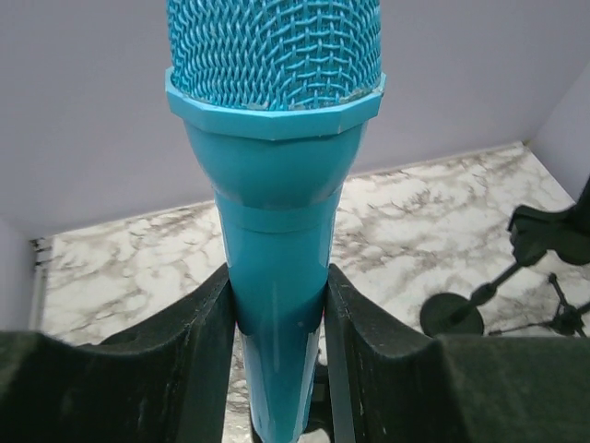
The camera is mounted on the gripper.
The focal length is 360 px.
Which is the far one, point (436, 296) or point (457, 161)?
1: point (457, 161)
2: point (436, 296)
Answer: 1
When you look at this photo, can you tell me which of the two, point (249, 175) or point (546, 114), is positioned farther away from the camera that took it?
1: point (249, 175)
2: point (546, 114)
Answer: 2
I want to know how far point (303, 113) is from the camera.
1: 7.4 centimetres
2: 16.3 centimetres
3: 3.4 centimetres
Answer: 1
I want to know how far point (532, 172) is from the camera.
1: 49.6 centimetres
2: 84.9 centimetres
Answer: 2
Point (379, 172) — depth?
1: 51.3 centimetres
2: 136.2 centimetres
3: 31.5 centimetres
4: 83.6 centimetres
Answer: 4
